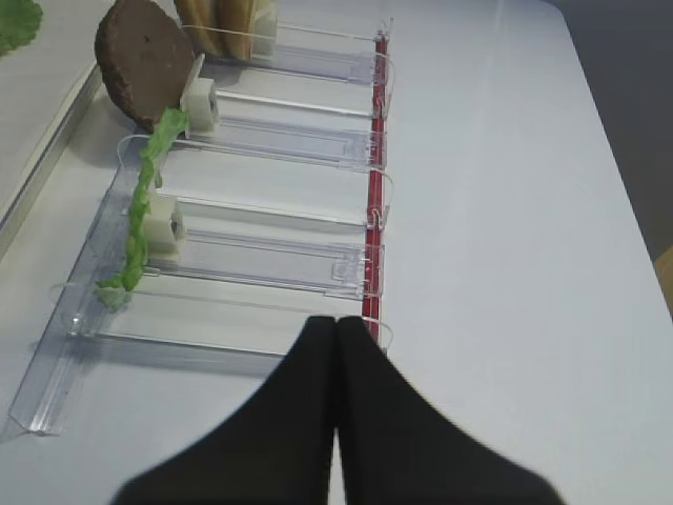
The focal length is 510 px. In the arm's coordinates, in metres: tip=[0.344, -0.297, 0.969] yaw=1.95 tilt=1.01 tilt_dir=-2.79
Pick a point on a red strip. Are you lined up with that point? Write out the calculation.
Red strip: at (374, 207)
Spot straight below the gripper: (317, 485)
Offset right in the image ≈ 0.037 m
Offset up in the image ≈ 0.185 m
Image right, in the arm's axes = (cos(yaw), sin(yaw)) = (cos(1.95), sin(1.95)) = (-0.370, 0.929)
Image up, in the arm's axes = (-sin(yaw), cos(yaw)) = (-0.929, -0.370)
Move = offset right · image right + offset up · image up = 0.037 · (-0.370, 0.929) + 0.185 · (-0.929, -0.370) = (-0.186, -0.034) m
Goal = tip + move = (0.344, -0.297) + (-0.186, -0.034) = (0.158, -0.331) m
Distance to move = √((-0.186)² + (-0.034)²) = 0.189 m
Lined up (within 0.02 m)? 0.189 ≥ 0.02, so no
